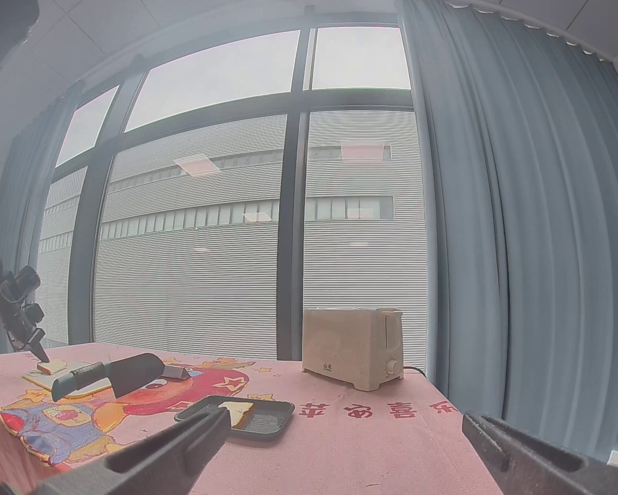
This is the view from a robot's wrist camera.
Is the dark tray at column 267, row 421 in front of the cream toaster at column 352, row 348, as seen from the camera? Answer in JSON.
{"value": true}
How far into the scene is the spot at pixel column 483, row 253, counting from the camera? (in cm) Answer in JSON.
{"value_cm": 68.2}
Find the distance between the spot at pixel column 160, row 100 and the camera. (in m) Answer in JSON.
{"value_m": 1.664}
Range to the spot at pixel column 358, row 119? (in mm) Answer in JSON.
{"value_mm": 1199}
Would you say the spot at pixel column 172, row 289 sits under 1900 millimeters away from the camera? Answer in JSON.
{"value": true}
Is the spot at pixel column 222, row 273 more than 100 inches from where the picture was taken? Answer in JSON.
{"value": false}
